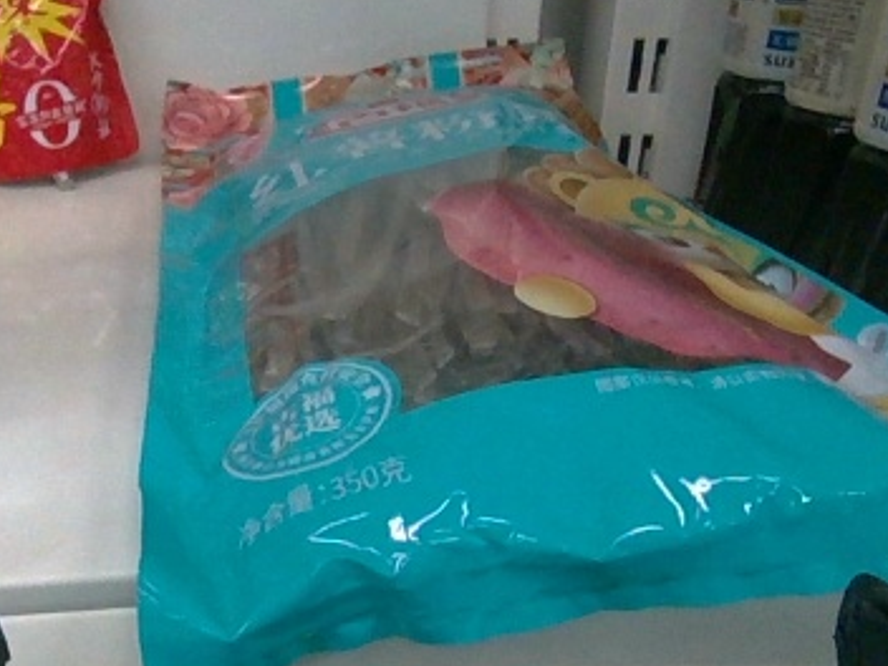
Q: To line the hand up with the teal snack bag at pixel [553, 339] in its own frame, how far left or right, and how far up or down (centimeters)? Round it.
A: Move 5 cm right and 3 cm down.
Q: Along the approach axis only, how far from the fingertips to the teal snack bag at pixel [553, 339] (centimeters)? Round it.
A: 14 cm.
